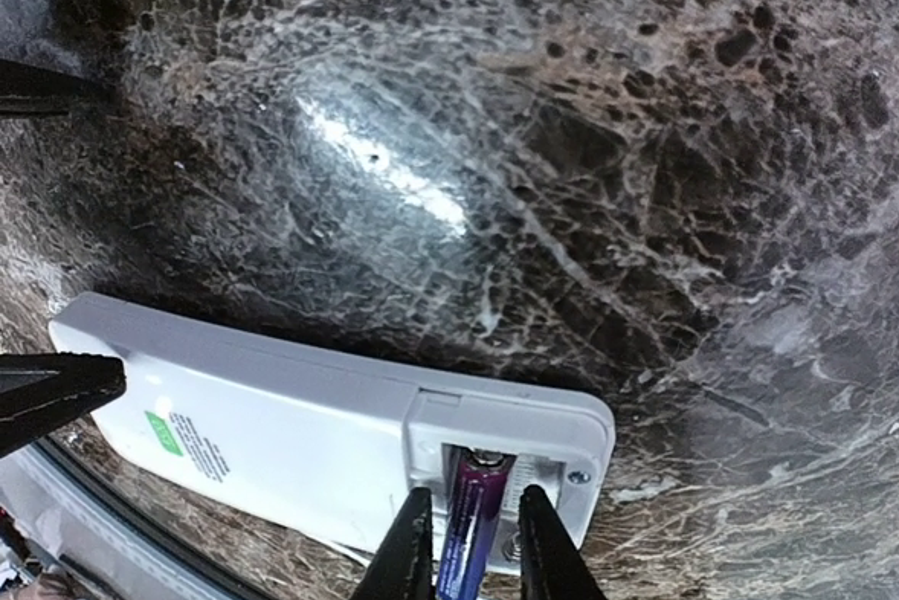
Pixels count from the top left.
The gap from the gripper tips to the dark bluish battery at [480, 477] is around 0.5 in.
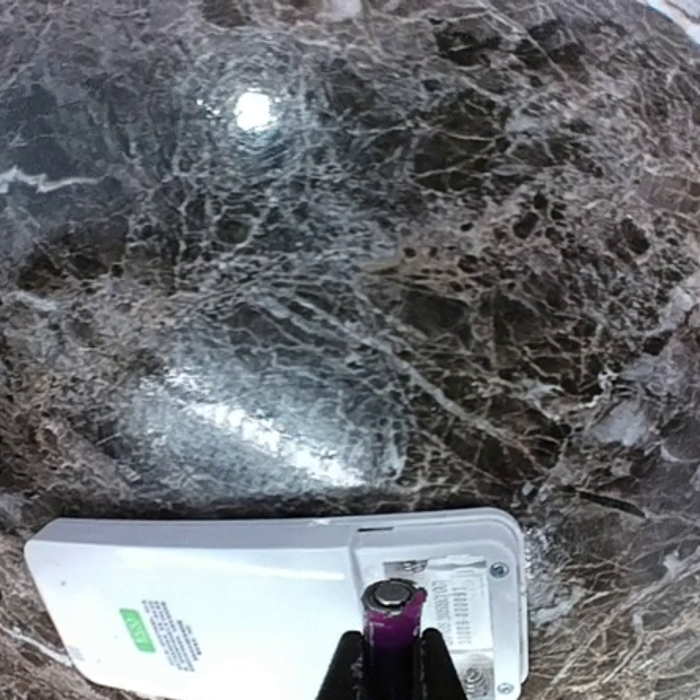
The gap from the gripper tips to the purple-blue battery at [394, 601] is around 0.8 in.
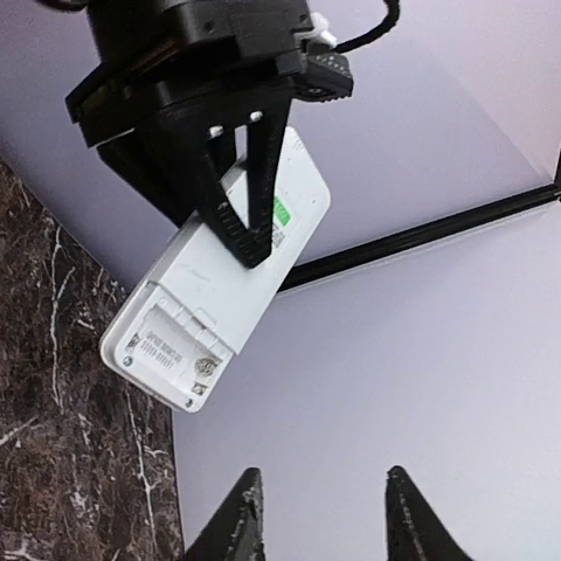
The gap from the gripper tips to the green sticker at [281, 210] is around 4.9 in.
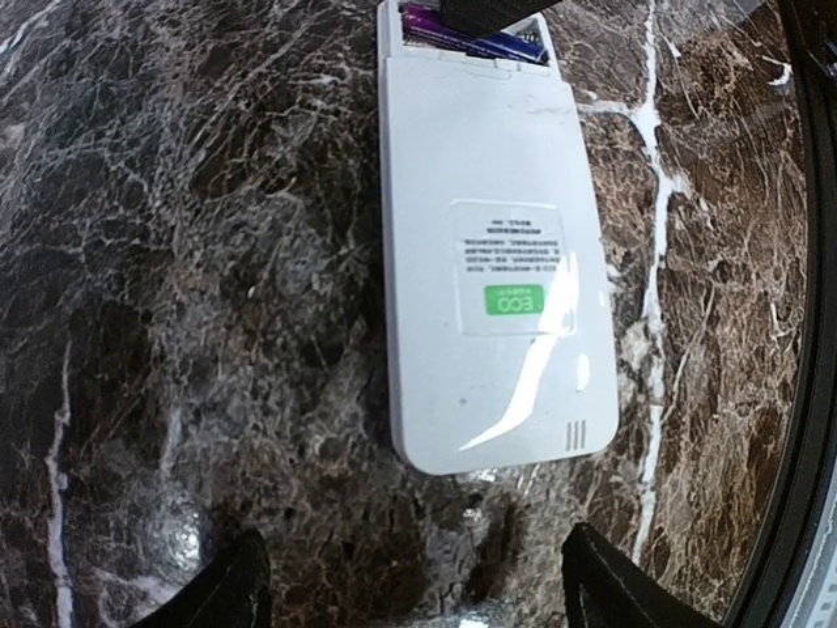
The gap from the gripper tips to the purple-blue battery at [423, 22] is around 5.4 in.
